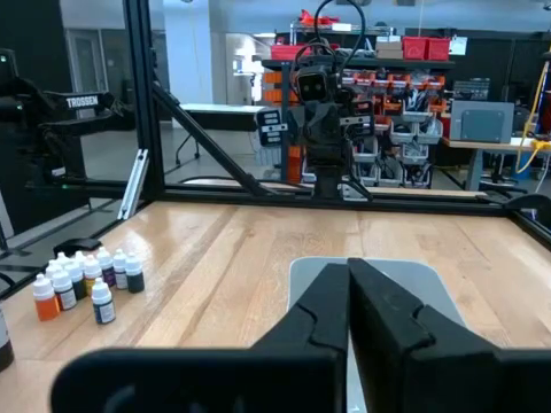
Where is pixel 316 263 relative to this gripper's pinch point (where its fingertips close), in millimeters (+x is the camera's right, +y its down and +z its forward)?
(20, 37, 257)

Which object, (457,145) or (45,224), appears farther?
(45,224)

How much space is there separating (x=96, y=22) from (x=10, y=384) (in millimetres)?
4607

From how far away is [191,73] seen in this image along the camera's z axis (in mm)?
4638

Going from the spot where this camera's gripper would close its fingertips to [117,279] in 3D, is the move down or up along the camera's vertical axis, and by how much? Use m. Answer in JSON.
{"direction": "down", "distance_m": 0.069}

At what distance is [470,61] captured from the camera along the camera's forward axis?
3.909 m

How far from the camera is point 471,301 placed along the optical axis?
428mm

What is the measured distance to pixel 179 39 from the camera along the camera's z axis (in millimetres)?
4549

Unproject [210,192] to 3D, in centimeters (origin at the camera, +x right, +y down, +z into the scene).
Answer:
(-13.3, -3.0, 79.3)

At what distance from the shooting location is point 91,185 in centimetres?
83.6

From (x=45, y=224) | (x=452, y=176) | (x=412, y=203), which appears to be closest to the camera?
(x=412, y=203)

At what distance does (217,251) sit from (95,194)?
0.412m

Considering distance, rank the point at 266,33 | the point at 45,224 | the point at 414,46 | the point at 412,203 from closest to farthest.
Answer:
the point at 412,203
the point at 414,46
the point at 45,224
the point at 266,33

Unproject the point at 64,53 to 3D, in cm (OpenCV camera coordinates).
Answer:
(-147.2, -107.8, 275.3)

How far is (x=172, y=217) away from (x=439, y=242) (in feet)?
1.547

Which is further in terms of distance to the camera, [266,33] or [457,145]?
[266,33]

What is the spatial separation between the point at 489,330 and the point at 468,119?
80.76 inches

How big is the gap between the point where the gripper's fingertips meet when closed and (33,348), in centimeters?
38.2

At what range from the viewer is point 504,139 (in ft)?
6.732

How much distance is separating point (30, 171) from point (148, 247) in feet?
1.386

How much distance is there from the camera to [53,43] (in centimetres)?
265.7

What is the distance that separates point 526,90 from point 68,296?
15.764ft

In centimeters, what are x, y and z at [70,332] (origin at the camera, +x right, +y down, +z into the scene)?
(-20.6, 12.7, 39.4)

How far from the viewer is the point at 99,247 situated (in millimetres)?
584

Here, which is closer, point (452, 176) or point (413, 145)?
point (413, 145)

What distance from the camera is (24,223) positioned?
2641mm

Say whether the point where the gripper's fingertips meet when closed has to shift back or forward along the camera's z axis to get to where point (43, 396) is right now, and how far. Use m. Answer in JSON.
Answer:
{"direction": "forward", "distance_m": 0.209}
